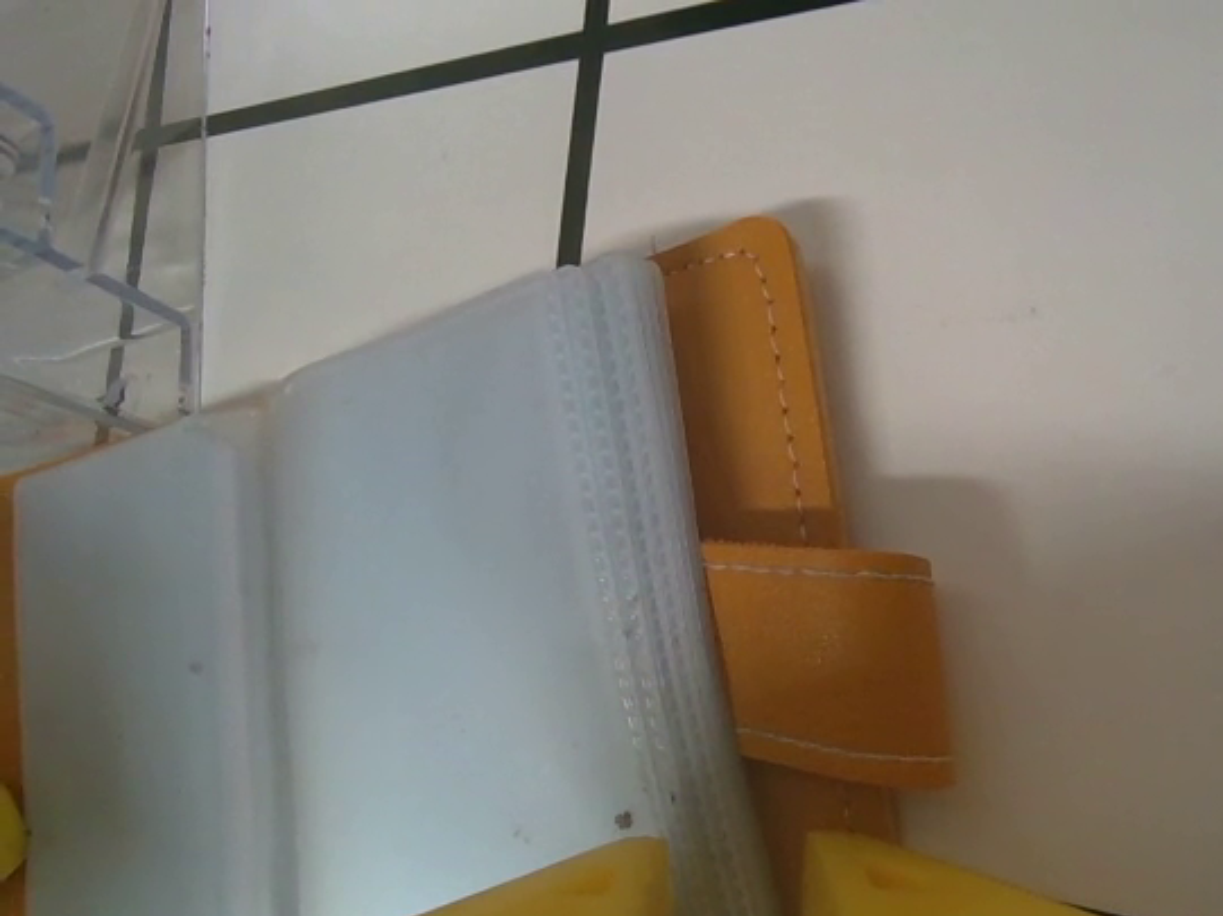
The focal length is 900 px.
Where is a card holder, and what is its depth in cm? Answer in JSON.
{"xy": [455, 657], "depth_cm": 10.2}
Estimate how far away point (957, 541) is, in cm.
9.3
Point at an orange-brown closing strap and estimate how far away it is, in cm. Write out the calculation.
Pixel: (826, 666)
Opposite edges: (828, 550), (828, 776)
Span in pixels = 776 - 550 = 226 px
True span ~ 2.1 cm
Distance = focal length * true span / span in pixels = 900 * 2.1 / 226 = 8.4 cm
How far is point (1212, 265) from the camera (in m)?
0.084
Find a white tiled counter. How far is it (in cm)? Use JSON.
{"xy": [1131, 272], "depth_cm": 8.7}
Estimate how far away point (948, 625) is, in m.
0.092
